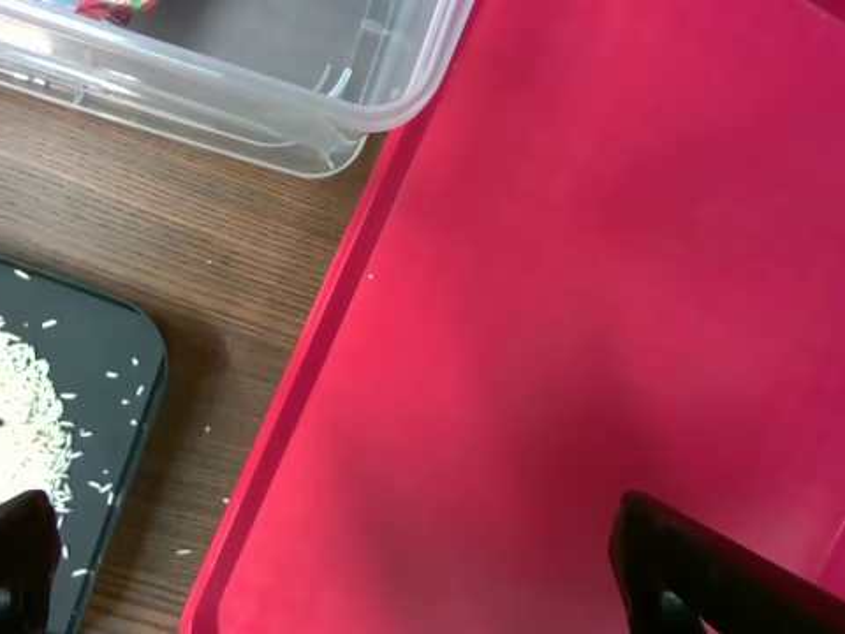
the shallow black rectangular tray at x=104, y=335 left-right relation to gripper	left
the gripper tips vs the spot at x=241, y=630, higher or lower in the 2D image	higher
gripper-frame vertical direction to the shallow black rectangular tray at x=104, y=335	down
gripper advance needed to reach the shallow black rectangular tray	142 mm
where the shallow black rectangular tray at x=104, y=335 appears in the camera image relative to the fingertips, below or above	above
